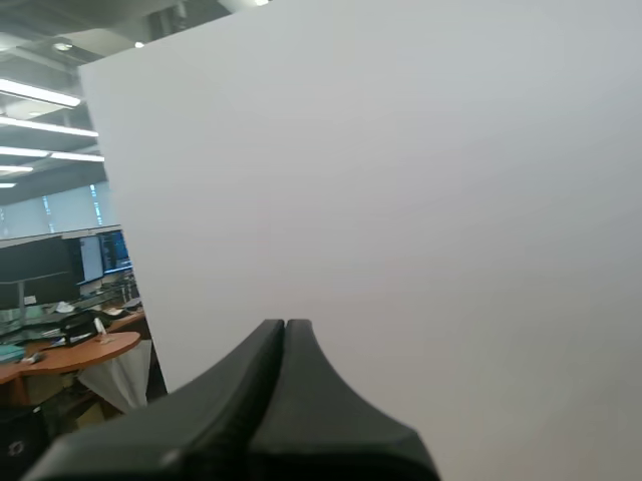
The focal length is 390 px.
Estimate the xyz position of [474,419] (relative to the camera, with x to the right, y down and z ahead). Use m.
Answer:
(0.205, 0.255, 0.536)

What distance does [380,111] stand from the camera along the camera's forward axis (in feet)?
1.646

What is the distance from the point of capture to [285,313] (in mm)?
585

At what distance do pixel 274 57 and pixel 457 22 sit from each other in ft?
0.776

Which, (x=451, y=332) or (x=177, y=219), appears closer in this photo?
(x=451, y=332)

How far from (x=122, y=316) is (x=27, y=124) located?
97.74 inches

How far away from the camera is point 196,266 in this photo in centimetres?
61.2

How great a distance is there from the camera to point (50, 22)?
209.8cm

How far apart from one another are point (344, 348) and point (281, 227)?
0.648ft

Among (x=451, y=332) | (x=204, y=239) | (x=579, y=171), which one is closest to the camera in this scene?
(x=579, y=171)

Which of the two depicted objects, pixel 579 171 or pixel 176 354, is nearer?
pixel 579 171

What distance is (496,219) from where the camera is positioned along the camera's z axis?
19.19 inches

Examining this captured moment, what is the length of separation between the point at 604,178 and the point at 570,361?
23.0cm

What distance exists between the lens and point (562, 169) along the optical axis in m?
0.460

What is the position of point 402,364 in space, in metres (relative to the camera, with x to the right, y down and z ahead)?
(0.107, 0.182, 0.550)

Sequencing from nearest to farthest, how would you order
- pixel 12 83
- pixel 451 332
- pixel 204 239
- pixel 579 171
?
pixel 579 171, pixel 451 332, pixel 204 239, pixel 12 83

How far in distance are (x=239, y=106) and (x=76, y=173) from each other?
4416 mm

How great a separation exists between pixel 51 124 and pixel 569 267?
14.937 feet

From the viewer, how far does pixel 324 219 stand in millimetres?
546

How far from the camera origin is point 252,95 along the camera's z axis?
544 millimetres

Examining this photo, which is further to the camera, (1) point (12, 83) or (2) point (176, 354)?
(1) point (12, 83)

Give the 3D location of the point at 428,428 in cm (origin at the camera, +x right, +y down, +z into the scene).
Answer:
(14.6, 27.7, 55.6)

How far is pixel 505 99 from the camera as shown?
46.4 centimetres
